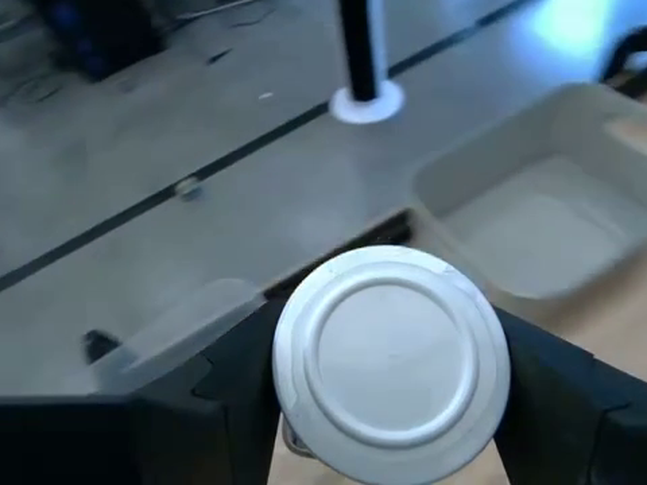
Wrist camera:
<question>From the camera's point of view, is the white-capped jar seen at (x=391, y=364) more than 3 centimeters away? Answer in JSON.</question>
<answer>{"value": true}</answer>
<question>In this picture, how far from the camera is point (x=33, y=302)? Answer in centimetres. Answer in JSON.</question>
<answer>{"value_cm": 155.6}</answer>
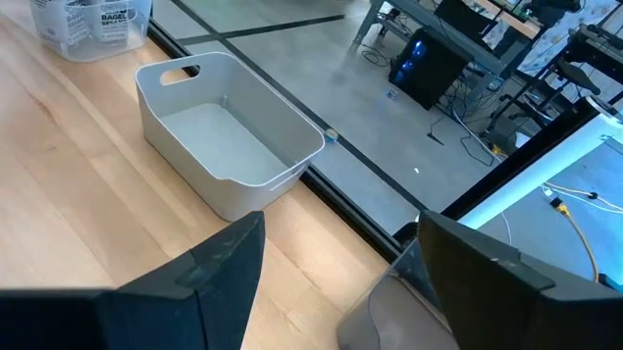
<question>From the camera's point of view, is point (x=545, y=174) more than 200 centimeters away? Answer in JSON.</question>
<answer>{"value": false}</answer>
<question>In this picture, how far from the camera is point (x=488, y=25)? Answer in centimetres. Answer in JSON.</question>
<answer>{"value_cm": 239.6}</answer>
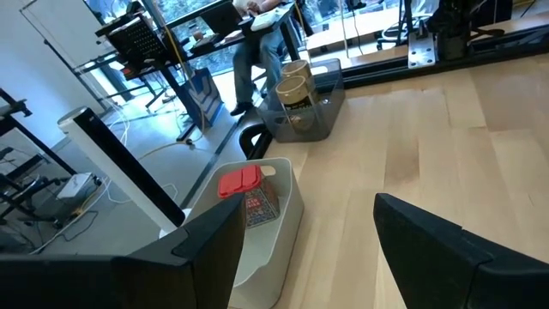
<question>From the camera's point of view, is point (x=33, y=36) more than 840 centimeters away? Answer in JSON.</question>
<answer>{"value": false}</answer>
<question>In this picture, how far from the camera is point (x=332, y=270)? Answer in centimetres. Answer in JSON.</question>
<answer>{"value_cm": 33.6}</answer>
